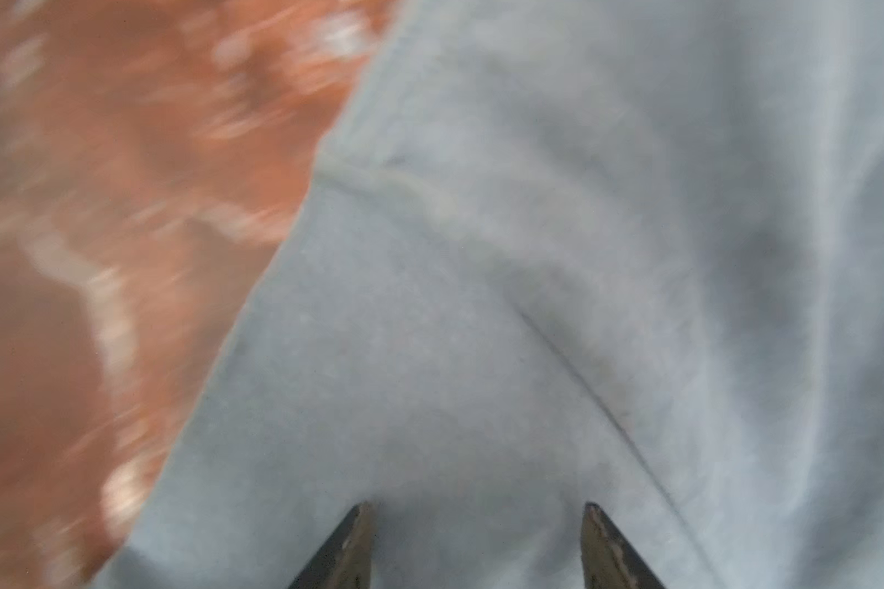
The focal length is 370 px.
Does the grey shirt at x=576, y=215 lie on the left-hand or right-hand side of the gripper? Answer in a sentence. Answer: Aligning the TCP with the grey shirt at x=576, y=215 requires a shift to the right.
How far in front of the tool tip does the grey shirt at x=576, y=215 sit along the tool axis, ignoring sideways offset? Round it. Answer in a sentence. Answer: The along-axis distance from the fingertips to the grey shirt at x=576, y=215 works out to 4 cm.
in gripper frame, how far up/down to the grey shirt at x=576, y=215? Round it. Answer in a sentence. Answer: For the arm to point straight at the grey shirt at x=576, y=215, its up/down shift in the gripper's frame is 7 cm up.
